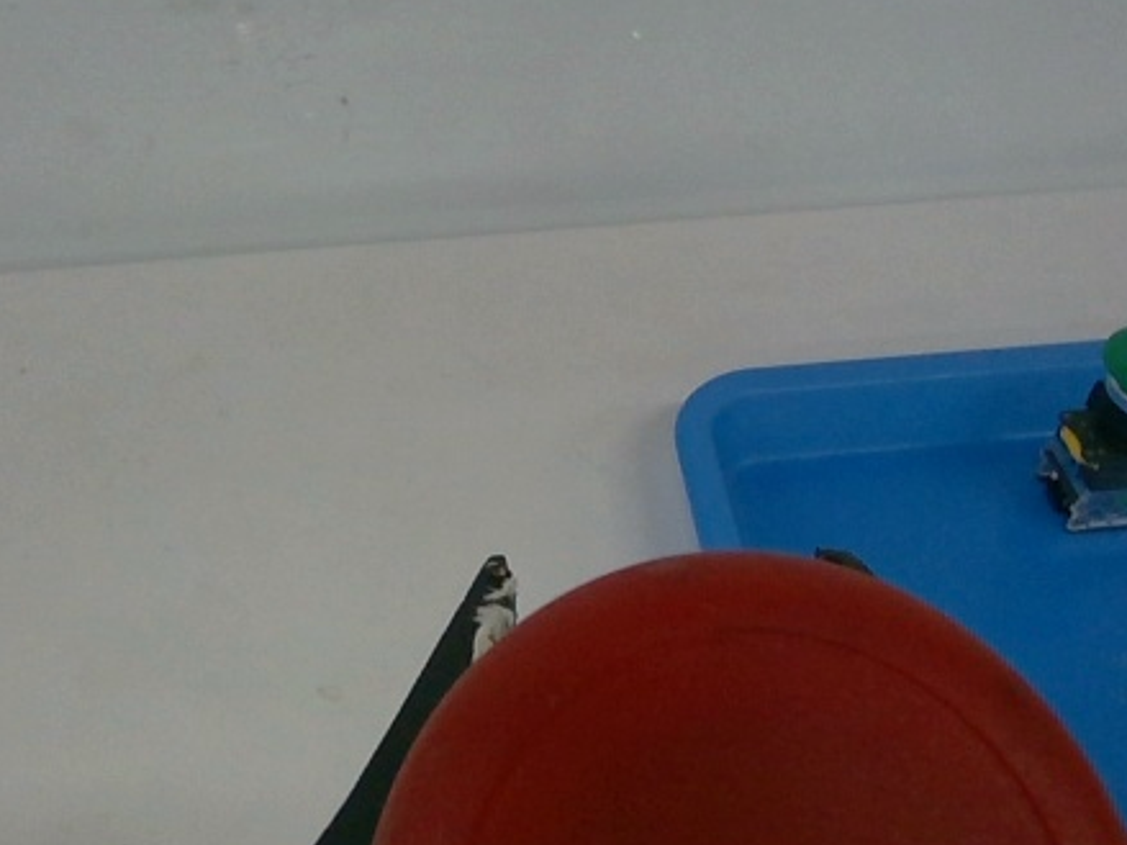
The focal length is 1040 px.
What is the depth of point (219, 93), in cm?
49.1
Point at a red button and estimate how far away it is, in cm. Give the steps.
Pixel: (761, 764)
Opposite edges: (409, 753), (1084, 753)
Apparent size = 1084 - 409 = 675 px
Physical size ≈ 4.5 cm
Distance from the camera = focal length × physical size / apparent size = 1040 × 4.5 / 675 = 6.9 cm
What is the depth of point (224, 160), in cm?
50.6
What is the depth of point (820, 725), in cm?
6.7
